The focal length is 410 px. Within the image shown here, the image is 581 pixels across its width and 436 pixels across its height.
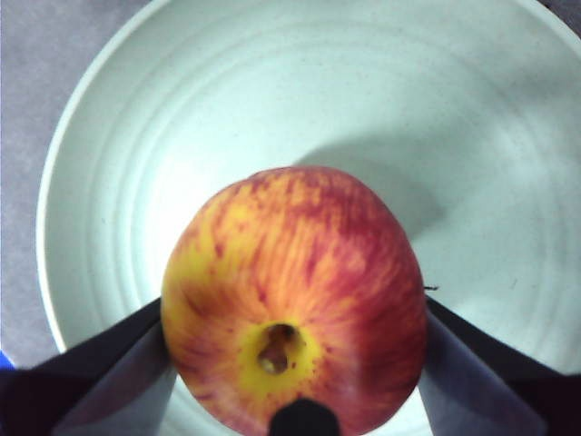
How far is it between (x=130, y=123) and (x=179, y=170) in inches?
0.89

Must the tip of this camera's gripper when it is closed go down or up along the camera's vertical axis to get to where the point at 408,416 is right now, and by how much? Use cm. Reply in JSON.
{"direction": "down", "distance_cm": 4.7}

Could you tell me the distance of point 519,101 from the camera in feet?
0.442

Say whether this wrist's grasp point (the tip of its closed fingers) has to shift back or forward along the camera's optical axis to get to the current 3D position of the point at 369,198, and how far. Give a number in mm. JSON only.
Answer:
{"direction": "back", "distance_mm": 35}

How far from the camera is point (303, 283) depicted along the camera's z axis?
83 mm

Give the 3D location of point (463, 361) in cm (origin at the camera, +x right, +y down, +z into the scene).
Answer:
(3.7, 3.2, 9.2)

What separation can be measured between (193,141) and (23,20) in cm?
8.4

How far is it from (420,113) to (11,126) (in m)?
0.159

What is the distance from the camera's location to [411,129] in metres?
0.141

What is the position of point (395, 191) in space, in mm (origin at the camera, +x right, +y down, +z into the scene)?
(35, -9, 146)

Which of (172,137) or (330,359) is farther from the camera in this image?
(172,137)

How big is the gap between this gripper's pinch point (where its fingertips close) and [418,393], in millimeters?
60

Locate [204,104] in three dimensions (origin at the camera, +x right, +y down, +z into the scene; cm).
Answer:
(-3.4, -4.1, 14.9)

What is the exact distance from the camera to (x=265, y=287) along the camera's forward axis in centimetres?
8.2

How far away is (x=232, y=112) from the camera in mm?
150

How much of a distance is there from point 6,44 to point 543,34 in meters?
0.191

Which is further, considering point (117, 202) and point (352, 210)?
point (117, 202)

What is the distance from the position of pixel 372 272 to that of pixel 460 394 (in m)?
0.037

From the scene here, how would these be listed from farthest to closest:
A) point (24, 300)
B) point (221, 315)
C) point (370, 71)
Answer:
point (24, 300), point (370, 71), point (221, 315)

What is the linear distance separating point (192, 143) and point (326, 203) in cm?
8.0

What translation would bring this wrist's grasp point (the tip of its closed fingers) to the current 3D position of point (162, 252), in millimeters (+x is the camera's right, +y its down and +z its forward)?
(-52, -12, 23)

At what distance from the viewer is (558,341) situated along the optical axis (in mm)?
144

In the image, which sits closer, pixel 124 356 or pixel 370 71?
pixel 124 356

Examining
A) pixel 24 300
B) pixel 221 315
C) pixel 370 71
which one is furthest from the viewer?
pixel 24 300

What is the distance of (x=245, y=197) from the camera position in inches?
3.57

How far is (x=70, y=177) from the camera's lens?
0.470 ft

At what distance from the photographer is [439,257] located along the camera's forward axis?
0.479 ft
